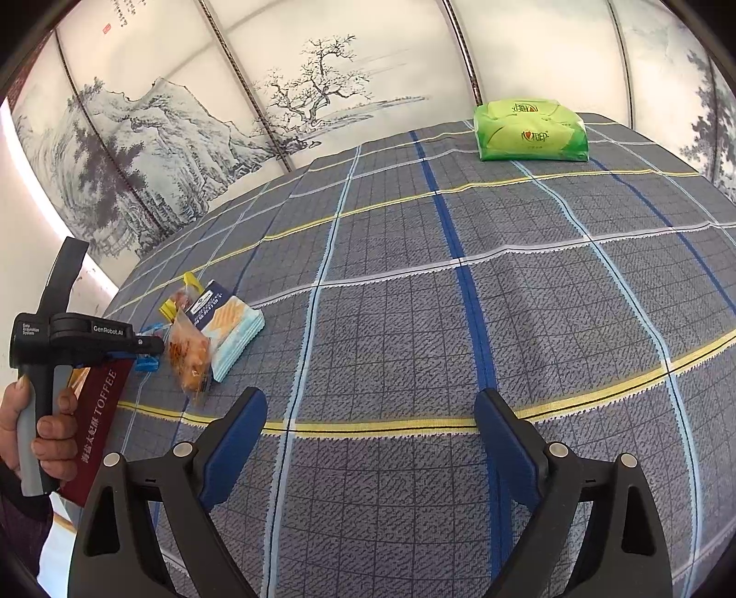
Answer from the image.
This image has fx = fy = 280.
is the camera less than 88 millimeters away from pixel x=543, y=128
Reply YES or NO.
NO
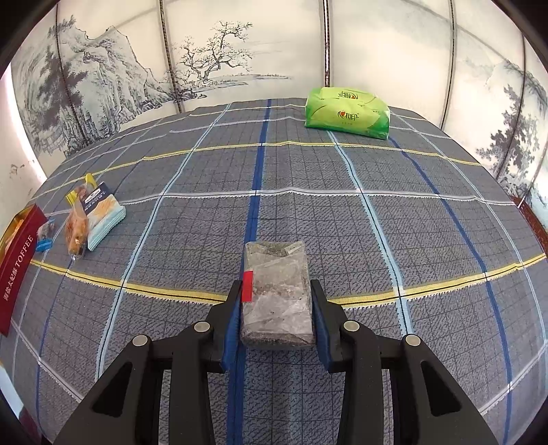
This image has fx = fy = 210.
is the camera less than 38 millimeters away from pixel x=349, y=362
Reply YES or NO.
NO
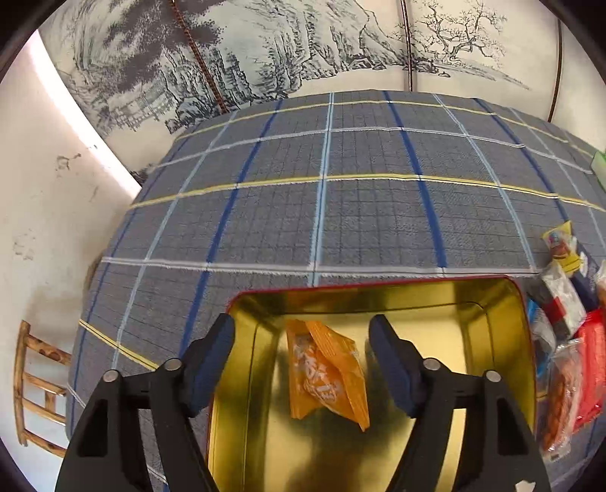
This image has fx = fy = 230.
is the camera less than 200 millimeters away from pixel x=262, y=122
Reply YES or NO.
NO
